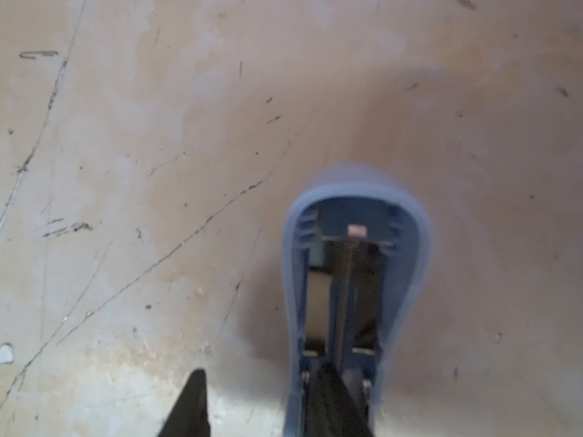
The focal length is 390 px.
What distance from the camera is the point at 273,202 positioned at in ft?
0.371

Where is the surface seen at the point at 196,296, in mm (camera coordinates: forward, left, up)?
(117, 29, -22)

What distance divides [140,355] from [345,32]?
10.9 centimetres

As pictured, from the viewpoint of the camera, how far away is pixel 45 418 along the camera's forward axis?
0.124 metres

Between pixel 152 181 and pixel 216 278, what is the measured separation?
3.3 centimetres

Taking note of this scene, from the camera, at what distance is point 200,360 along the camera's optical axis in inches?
4.74

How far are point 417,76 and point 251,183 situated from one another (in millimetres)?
54

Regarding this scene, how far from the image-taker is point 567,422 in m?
0.120

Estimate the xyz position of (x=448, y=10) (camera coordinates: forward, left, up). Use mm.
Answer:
(104, -42, 53)

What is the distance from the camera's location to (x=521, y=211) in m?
0.112

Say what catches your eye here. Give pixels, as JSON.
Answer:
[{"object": "stapler", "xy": [358, 191]}]

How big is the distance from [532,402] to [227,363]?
3.39 inches

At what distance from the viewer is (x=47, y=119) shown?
11.1cm

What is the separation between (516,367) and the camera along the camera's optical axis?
0.118 meters

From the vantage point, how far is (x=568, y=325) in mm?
116
